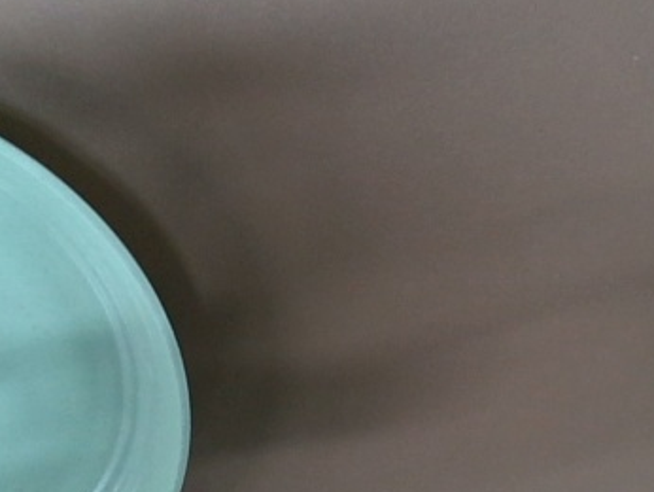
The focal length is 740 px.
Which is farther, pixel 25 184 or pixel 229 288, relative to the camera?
pixel 229 288

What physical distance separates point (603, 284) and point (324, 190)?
0.10m

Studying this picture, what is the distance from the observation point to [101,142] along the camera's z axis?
20.8 centimetres

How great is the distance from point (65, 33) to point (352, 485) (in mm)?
177

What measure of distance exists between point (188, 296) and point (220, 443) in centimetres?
5.6

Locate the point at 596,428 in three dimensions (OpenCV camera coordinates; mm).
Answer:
(100, 68, 272)

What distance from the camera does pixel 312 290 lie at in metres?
0.23

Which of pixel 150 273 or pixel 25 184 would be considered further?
pixel 150 273

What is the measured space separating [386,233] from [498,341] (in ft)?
0.19

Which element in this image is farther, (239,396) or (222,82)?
(239,396)

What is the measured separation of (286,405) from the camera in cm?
24.6

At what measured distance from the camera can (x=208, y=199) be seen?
0.22m

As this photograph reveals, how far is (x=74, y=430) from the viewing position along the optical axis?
22.8 cm

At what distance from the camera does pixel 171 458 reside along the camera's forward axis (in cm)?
22.1

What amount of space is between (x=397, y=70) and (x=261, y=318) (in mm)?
86

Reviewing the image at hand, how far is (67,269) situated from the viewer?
0.690 ft

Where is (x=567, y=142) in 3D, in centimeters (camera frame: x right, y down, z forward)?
(7.4, -3.1, 23.2)

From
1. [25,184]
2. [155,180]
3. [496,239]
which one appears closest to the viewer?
[25,184]

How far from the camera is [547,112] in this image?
0.745ft

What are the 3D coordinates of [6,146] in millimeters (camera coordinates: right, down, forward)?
(-80, -25, 181)

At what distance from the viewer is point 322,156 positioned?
0.22m

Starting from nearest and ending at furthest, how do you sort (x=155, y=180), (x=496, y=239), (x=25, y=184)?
(x=25, y=184)
(x=155, y=180)
(x=496, y=239)

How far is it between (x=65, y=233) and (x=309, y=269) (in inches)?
2.92
